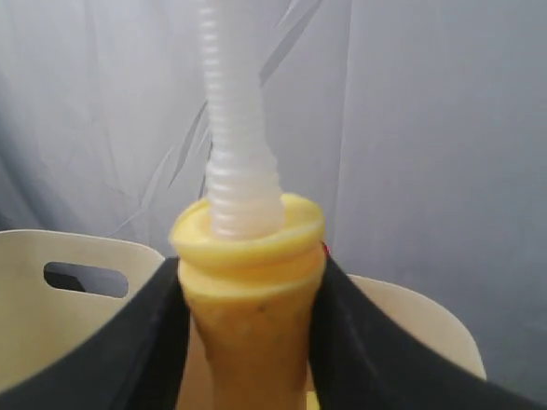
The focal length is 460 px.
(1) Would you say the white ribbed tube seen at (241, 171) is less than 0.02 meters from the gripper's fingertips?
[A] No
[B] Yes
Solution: [A]
